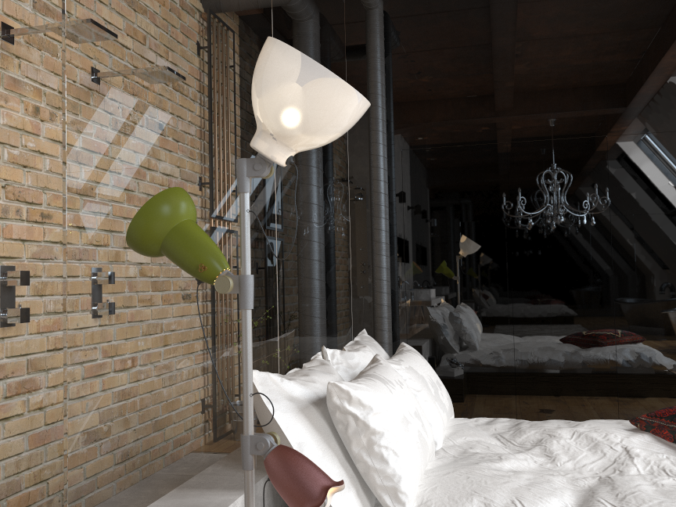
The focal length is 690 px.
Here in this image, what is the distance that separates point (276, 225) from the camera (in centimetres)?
285

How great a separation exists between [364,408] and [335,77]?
3.28 ft

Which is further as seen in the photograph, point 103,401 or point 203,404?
point 203,404

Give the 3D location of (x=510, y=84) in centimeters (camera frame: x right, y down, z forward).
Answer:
(122, -120, 490)

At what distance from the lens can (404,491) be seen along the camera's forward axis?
6.34 ft

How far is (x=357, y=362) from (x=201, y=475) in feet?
3.15

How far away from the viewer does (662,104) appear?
4664mm

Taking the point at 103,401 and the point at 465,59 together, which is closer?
the point at 103,401

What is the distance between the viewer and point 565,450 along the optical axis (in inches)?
104

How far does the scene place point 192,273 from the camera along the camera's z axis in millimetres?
1524

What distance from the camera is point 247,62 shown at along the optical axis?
2.58 meters

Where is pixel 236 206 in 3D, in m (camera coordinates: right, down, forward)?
(-0.36, -0.17, 2.43)

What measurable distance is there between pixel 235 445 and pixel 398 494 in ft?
2.18

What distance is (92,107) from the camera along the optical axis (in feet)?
5.19

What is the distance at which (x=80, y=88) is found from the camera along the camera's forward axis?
5.04 ft

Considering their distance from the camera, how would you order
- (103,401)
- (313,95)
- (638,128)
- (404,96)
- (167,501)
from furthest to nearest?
(404,96) > (638,128) > (167,501) > (103,401) > (313,95)

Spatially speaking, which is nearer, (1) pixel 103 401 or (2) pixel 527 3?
(1) pixel 103 401

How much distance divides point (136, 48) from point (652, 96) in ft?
13.0

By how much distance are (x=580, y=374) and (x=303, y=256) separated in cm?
249

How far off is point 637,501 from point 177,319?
140 centimetres

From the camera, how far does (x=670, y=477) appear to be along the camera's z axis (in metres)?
2.31

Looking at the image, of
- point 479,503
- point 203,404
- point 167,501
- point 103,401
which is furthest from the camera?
point 203,404

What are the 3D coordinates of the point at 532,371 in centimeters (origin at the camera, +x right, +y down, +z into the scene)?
(134, 81, 481)
